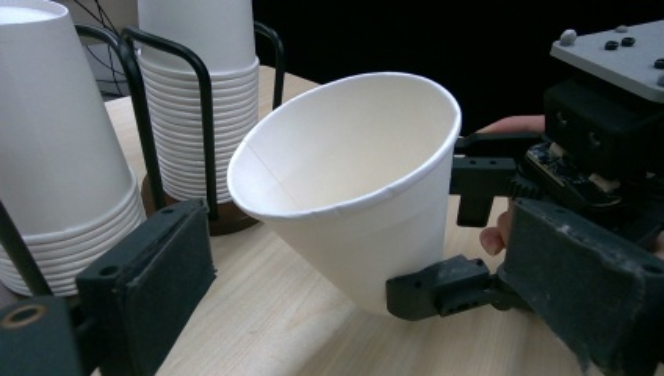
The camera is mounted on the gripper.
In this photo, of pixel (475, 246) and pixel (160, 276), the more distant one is pixel (475, 246).
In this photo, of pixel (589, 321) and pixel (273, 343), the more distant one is pixel (273, 343).
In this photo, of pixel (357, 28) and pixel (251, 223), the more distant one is pixel (357, 28).
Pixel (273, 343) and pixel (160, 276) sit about 14 cm from each other.
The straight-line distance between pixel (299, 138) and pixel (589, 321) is 12 cm.
